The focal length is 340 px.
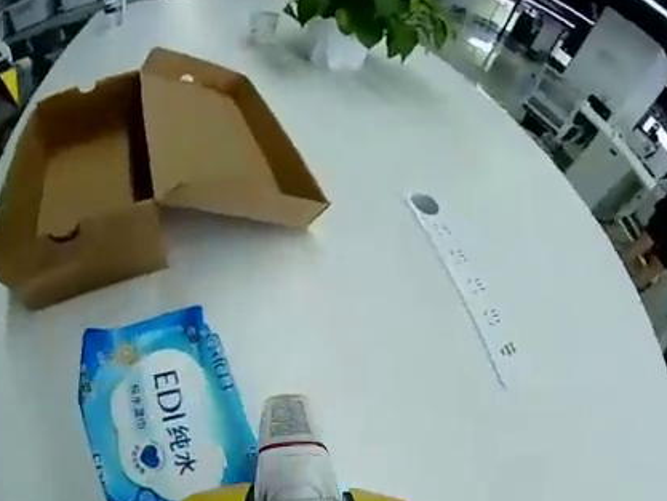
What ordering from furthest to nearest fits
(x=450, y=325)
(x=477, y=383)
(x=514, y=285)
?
(x=514, y=285)
(x=450, y=325)
(x=477, y=383)

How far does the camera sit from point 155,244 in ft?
0.847

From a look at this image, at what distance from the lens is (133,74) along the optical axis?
1.182 ft

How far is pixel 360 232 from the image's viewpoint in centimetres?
38.0

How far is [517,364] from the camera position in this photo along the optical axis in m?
0.335

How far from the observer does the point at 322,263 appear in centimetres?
34.0

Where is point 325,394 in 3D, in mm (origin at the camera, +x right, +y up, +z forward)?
(-5, -118, 260)

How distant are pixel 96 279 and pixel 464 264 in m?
0.402

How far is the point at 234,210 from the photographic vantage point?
0.896ft

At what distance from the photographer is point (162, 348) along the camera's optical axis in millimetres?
218

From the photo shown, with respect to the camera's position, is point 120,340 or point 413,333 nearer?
point 120,340

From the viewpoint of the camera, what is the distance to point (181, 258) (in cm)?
30.2

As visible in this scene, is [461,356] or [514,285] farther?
[514,285]

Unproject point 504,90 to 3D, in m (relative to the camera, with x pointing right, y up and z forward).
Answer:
(2.131, 2.119, 3.526)

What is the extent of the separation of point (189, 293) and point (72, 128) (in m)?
0.336

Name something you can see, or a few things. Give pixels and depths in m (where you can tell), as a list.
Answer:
- clear bottle (296, 482)
- blue wipes pack (162, 418): 0.185 m
- tabletop (445, 159): 0.548 m

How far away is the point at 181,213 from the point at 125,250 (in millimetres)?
99

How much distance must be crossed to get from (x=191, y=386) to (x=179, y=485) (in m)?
0.071
